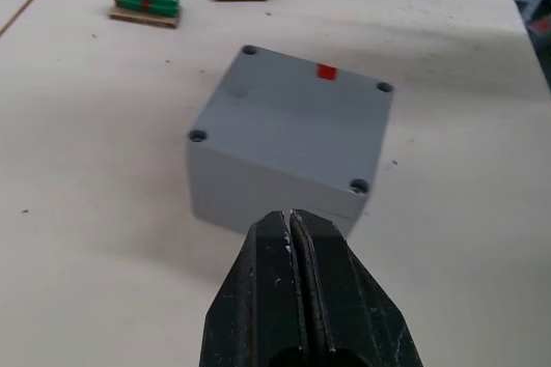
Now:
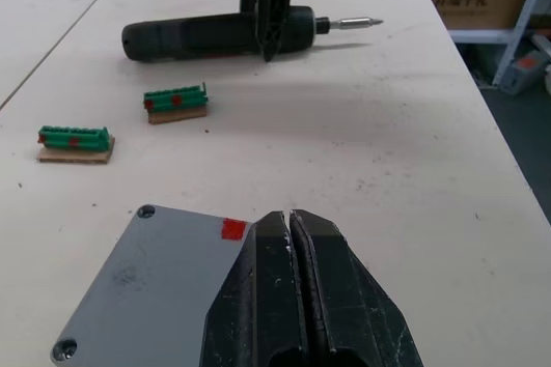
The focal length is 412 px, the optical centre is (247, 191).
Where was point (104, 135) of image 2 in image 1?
[175, 0]
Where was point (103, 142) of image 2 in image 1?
[173, 7]
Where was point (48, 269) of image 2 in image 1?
[131, 107]
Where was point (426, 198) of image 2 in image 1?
[465, 97]
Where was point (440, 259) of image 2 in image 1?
[473, 144]
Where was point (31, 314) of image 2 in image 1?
[121, 140]
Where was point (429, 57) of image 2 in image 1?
out of view
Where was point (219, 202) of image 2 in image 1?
hidden
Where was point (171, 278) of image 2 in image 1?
[279, 99]
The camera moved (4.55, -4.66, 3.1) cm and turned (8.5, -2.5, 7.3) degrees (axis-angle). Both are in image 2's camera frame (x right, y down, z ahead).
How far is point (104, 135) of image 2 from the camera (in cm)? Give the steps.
Match in image 1: (175, 0)
Lens distortion: small
Without the rotation = (175, 0) rotated by (-8.5, 2.5, -7.3) degrees = (178, 80)
Disparity in x = 178 − 104 = 74 px
Pixels from centre = 178 − 247 = -69 px
Depth = (focal length × move right − pixels from centre × move ahead) ÷ disparity = (412 × 4.55 − (-69) × 3.1) ÷ 74 = (1874.6 − (-213.9)) ÷ 74 = 2088.5 ÷ 74 = 28.2 cm
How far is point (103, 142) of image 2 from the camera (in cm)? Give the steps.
Match in image 1: (173, 7)
Lens distortion: small
Without the rotation = (173, 7) rotated by (-8.5, 2.5, -7.3) degrees = (177, 86)
Disparity in x = 177 − 103 = 74 px
Pixels from centre = 177 − 247 = -70 px
Depth = (focal length × move right − pixels from centre × move ahead) ÷ disparity = (412 × 4.55 − (-70) × 3.1) ÷ 74 = (1874.6 − (-217)) ÷ 74 = 2091.6 ÷ 74 = 28.3 cm
